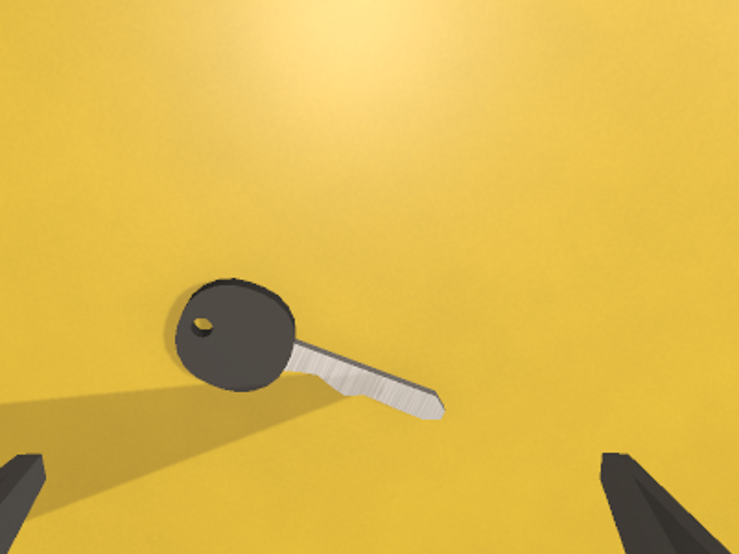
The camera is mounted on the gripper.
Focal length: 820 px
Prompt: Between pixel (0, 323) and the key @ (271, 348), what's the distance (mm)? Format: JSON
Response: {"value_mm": 52}

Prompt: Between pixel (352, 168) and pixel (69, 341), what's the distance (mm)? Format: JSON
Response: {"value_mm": 64}

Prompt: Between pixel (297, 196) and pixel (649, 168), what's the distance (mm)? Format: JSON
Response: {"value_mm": 62}

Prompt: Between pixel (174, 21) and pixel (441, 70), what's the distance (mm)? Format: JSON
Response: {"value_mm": 45}

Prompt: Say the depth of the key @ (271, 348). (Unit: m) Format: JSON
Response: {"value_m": 0.154}

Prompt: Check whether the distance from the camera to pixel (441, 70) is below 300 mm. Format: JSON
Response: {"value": true}

